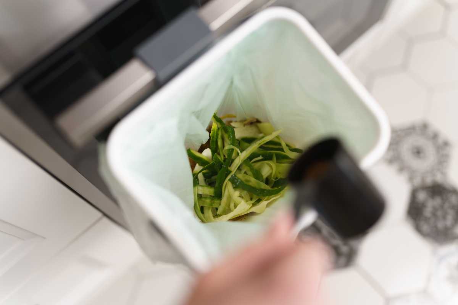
Before I do anything, I need to know how wide the white hexagonal floor tile at <396, 259> is. Answer: Approx. 19.1 centimeters.
